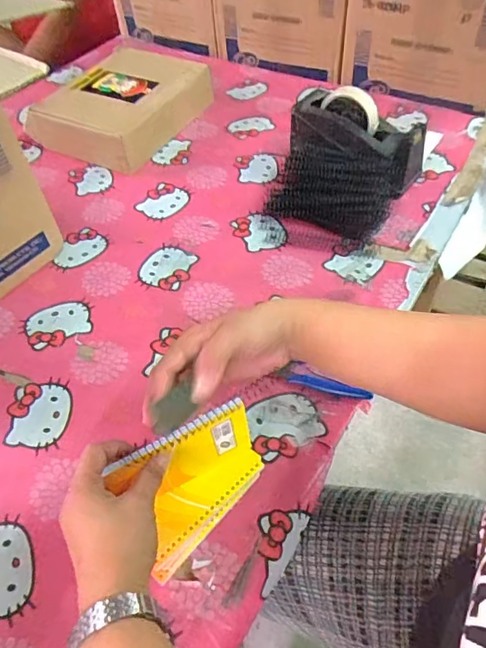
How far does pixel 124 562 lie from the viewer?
32.8 centimetres

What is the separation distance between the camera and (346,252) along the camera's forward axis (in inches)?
26.26

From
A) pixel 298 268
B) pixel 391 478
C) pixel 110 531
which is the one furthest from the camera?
pixel 391 478

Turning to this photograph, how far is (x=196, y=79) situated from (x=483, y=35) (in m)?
0.482

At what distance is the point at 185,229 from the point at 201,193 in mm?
83

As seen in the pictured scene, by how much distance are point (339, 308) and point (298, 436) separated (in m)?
0.163

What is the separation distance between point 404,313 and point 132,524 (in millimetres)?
269

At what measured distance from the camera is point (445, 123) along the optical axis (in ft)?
2.741

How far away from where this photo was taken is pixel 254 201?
0.735 metres

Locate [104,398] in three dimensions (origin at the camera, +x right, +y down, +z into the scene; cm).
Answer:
(-15.8, 8.5, 55.2)

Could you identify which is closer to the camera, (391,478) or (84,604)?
(84,604)

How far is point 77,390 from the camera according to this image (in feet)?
1.834

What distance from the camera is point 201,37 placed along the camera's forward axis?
3.326 feet

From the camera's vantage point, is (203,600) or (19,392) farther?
(19,392)

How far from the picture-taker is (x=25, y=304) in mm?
643

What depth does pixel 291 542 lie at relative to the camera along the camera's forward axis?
0.451 m

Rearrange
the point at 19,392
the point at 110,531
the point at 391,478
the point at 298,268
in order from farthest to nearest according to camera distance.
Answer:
the point at 391,478 > the point at 298,268 > the point at 19,392 > the point at 110,531

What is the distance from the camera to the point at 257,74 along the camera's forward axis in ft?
3.164

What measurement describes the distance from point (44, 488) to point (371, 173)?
0.570m

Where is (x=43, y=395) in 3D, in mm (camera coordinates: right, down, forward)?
(-229, 82, 557)

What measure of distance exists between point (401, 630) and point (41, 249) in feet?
1.972

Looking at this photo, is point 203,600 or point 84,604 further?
point 203,600

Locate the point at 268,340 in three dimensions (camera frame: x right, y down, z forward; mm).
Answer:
(21, 14, 396)
